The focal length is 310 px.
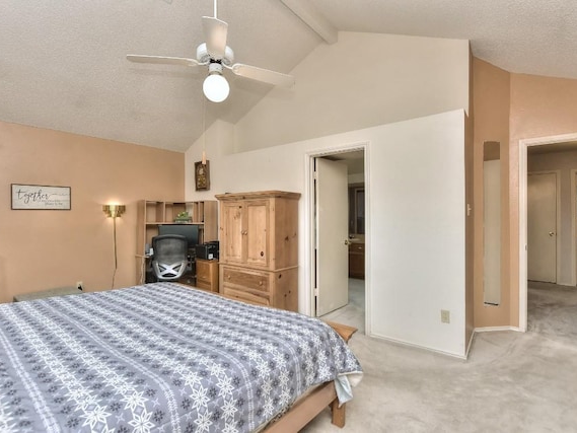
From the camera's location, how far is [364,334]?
3395mm

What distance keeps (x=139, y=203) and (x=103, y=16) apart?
262cm

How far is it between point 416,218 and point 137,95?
3622mm

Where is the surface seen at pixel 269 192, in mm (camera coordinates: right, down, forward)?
(-224, -280, 3554)

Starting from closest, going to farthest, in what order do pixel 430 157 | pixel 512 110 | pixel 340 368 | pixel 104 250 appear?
1. pixel 340 368
2. pixel 430 157
3. pixel 512 110
4. pixel 104 250

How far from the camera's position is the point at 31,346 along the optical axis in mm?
1380

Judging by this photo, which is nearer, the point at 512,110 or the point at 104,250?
the point at 512,110

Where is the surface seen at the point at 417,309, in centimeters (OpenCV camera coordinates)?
(125, 91, 305)

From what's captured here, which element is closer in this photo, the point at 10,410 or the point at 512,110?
the point at 10,410

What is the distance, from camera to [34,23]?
2703mm

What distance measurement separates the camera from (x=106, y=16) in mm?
2837

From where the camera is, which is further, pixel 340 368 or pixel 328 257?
pixel 328 257

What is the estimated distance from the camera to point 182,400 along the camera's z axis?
3.47 ft

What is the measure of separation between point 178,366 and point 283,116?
4085 millimetres

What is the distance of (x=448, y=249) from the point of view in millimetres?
2880

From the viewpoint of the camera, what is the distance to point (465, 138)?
2903 millimetres

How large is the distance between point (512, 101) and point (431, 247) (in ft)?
6.84

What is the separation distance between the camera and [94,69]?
332cm

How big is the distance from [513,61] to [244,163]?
10.9ft

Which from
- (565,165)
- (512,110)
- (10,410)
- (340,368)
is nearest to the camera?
(10,410)

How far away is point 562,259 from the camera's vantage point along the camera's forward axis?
566 cm

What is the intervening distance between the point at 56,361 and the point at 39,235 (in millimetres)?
3442

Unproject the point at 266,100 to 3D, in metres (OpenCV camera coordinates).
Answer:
(-0.35, -1.82, 4.87)
